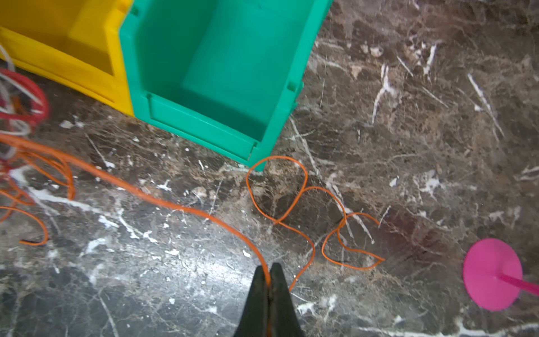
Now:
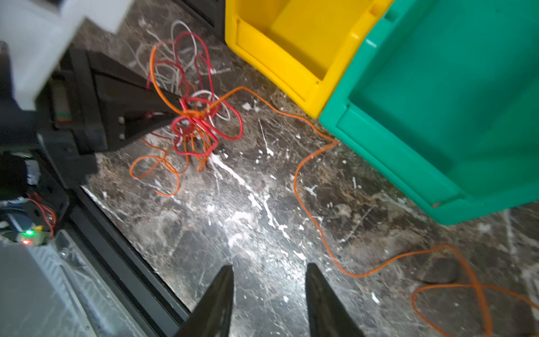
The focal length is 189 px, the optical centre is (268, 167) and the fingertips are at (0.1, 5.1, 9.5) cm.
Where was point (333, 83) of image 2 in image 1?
[123, 76]
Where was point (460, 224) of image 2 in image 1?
[283, 167]
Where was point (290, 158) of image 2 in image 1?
[134, 163]
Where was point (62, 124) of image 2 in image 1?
out of view
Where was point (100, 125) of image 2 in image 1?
out of view
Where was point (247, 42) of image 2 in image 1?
[26, 54]
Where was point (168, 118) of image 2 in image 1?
out of view
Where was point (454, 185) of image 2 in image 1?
[249, 138]
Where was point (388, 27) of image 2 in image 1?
[136, 20]
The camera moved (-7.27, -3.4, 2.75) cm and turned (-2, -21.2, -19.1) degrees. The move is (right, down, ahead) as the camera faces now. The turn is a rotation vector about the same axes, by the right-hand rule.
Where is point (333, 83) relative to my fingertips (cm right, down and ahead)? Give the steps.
Match in image 1: (123, 76)
Lens distortion: small
With the camera's turn undone = (123, 76) rotated by (2, 21.2, 19.1) degrees = (241, 56)
Disparity in x = 241 - 333 = -92 px
Pixels from centre = 241 - 268 = -27 px
Depth = (focal length * move right - pixels from centre * move ahead) / disparity = (189 * (-7.27) - (-27) * 2.75) / (-92) = (-1374.03 - (-74.25)) / (-92) = -1299.78 / (-92) = 14.1 cm
Right of the camera: about 4.8 cm
Down from the camera: about -5.9 cm
From the fingertips = (right, down, depth) - fingertips = (4.8, -5.9, 14.1) - (0.1, 5.1, 9.5) = (4.7, -11.0, 4.6) cm
Would the fingertips close on that exact spot? no
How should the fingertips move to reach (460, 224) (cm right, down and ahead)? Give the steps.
Match in image 1: (283, 167)
Lens distortion: small
With the camera's turn undone = (283, 167) rotated by (2, 21.2, 19.1) degrees = (358, 178)
Disparity in x = 358 - 460 = -102 px
Pixels from centre = 358 - 268 = 90 px
Depth = (focal length * move right - pixels from centre * move ahead) / disparity = (189 * (-7.27) - 90 * 2.75) / (-102) = (-1374.03 - 247.5) / (-102) = -1621.53 / (-102) = 15.9 cm
Right of the camera: about 16.2 cm
Down from the camera: about 4.5 cm
From the fingertips = (right, down, depth) - fingertips = (16.2, 4.5, 15.9) - (0.1, 5.1, 9.5) = (16.1, -0.6, 6.4) cm
Would the fingertips close on that exact spot? no
